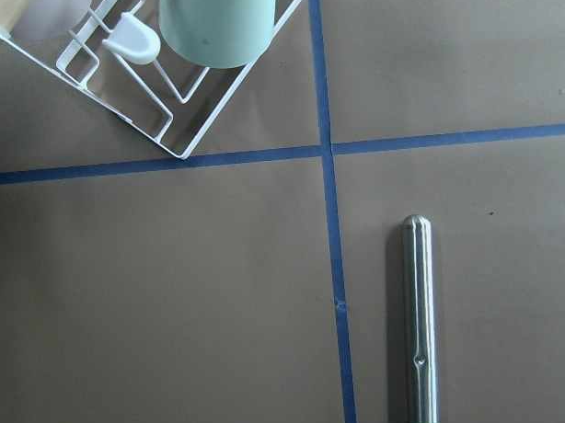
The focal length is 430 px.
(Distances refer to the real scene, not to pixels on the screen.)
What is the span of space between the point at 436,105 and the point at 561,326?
8.62 inches

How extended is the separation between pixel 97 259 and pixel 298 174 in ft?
0.611

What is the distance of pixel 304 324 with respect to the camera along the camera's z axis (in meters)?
0.364

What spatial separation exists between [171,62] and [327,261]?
0.214 meters

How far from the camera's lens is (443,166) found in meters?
0.367

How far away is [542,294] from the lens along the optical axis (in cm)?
36.7

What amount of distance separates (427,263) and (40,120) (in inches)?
13.59

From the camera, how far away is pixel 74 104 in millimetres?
363

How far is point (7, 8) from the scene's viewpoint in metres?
0.198

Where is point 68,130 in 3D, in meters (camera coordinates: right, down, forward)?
(-0.182, -0.069, 0.363)

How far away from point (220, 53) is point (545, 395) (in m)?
0.382

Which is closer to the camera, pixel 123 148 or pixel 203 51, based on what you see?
pixel 203 51

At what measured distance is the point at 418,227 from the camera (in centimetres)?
34.8

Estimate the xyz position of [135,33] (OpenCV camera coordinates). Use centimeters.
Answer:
(-7.2, -8.7, 21.0)

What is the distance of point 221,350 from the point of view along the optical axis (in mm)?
363

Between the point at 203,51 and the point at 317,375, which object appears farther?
the point at 317,375

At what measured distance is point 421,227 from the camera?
0.348 m

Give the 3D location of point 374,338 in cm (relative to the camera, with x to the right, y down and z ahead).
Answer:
(7.8, 10.9, 36.5)

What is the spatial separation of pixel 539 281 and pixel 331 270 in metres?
0.179

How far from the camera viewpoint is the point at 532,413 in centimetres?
36.6
